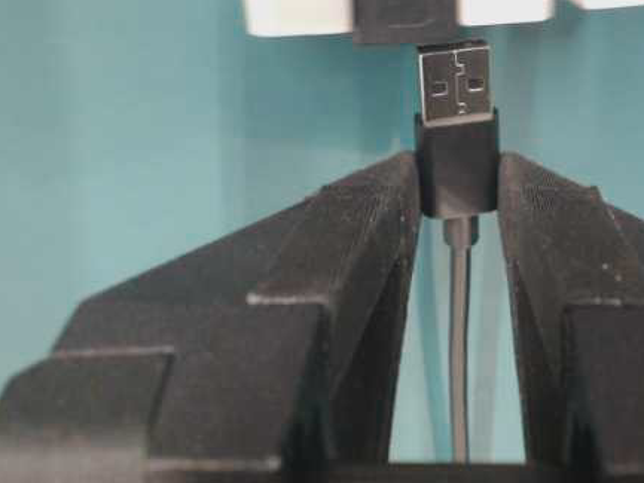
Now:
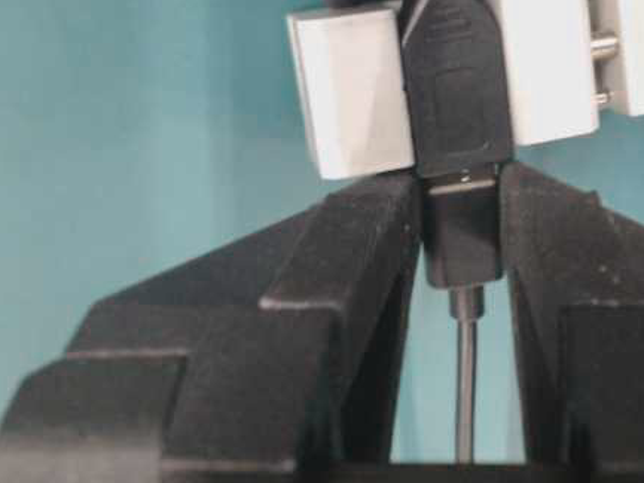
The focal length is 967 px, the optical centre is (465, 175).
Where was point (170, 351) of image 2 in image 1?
on the gripper
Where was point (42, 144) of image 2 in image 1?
out of view
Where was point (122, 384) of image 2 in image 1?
on the gripper
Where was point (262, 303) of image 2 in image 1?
on the gripper
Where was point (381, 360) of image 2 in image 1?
on the gripper
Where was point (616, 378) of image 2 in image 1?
on the gripper
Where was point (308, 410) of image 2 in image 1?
on the gripper
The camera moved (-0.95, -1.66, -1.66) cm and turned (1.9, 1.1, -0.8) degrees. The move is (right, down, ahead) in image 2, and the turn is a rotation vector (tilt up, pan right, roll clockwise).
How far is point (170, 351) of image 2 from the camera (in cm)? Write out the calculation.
In image 1: it moves with the camera, so can't triangulate
Depth ≈ 8.1 cm
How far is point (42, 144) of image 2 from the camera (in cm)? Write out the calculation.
In image 1: out of view, so can't triangulate
Depth ≈ 16.3 cm
